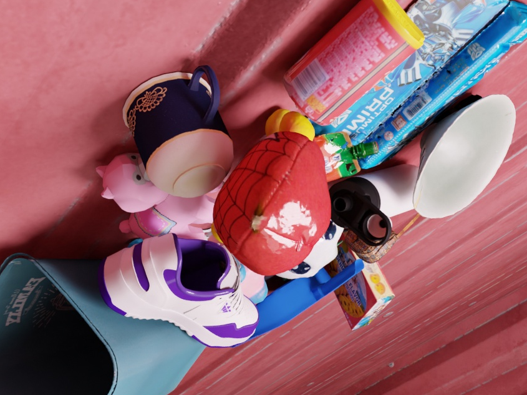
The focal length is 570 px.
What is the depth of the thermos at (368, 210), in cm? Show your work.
Opposite edges: (331, 206), (413, 206)
True size across the view ≈ 11.1 cm
Size in the image = 413 − 331 = 82 px
Depth = focal length × true size ÷ size in the image = 570 × 11.1 ÷ 82 = 77.2 cm
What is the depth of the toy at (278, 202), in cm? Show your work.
Opposite edges: (314, 131), (230, 253)
True size across the view ≈ 14.1 cm
Size in the image = √((314 − 230)² + (253 − 131)²) = 148 px
Depth = focal length × true size ÷ size in the image = 570 × 14.1 ÷ 148 = 54.3 cm
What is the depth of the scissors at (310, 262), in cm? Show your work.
Opposite edges: (289, 279), (336, 242)
True size across the view ≈ 10.2 cm
Size in the image = √((336 − 289)² + (279 − 242)²) = 60 px
Depth = focal length × true size ÷ size in the image = 570 × 10.2 ÷ 60 = 96.9 cm
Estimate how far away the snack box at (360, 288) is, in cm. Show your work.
Opposite edges: (339, 242), (375, 317)
True size across the view ≈ 15.2 cm
Size in the image = √((375 − 339)² + (317 − 242)²) = 83 px
Depth = focal length × true size ÷ size in the image = 570 × 15.2 ÷ 83 = 104.4 cm
